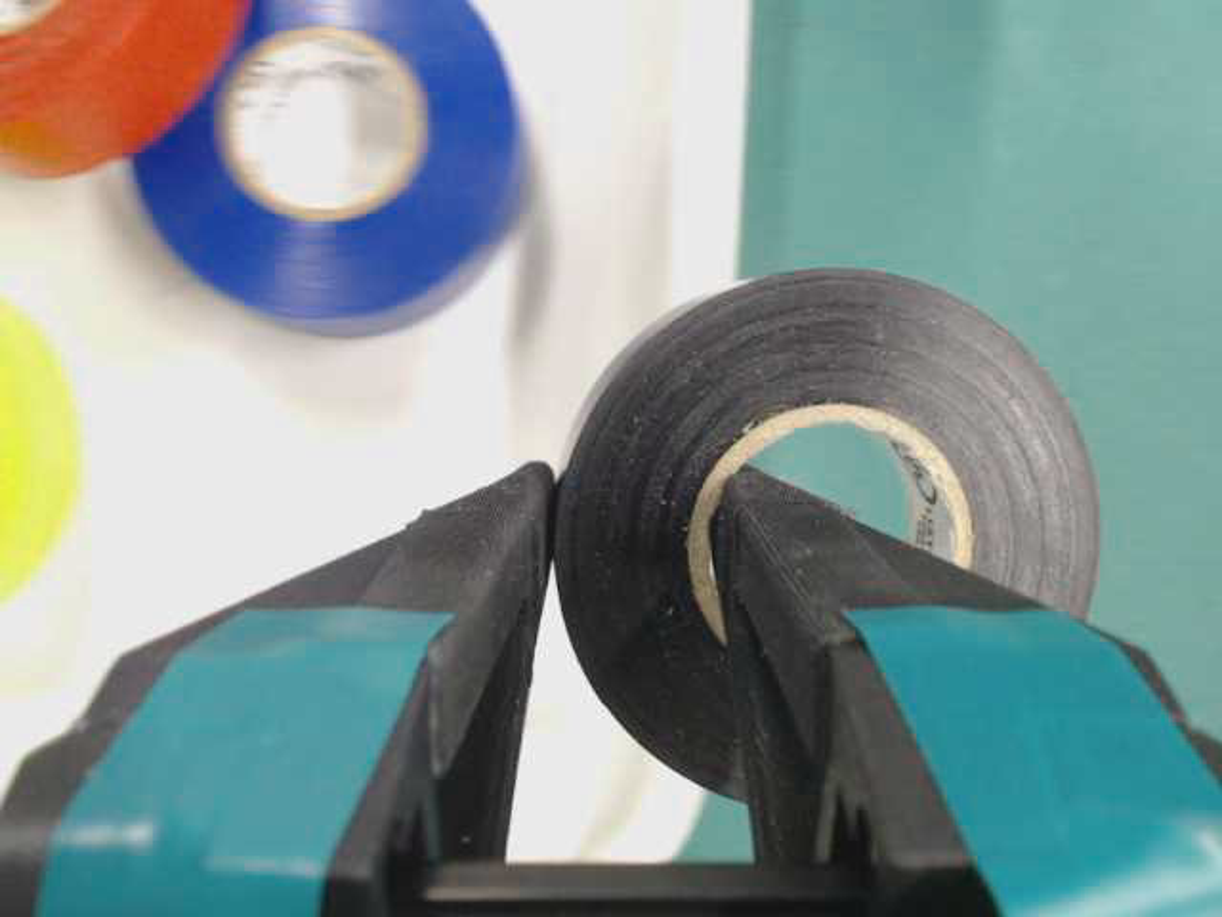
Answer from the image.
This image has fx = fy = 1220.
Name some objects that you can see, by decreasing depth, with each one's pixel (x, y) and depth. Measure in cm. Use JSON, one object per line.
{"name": "blue tape roll", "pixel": [390, 266], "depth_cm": 22.3}
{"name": "red tape roll", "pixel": [84, 85], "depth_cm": 20.4}

